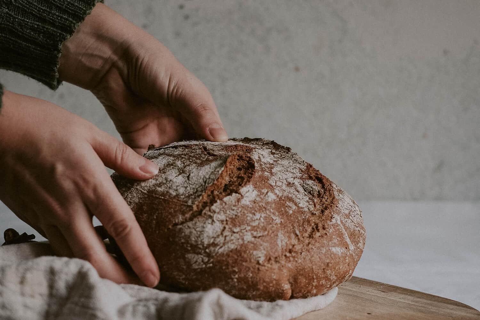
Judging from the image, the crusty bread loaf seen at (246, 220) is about 8 in long.
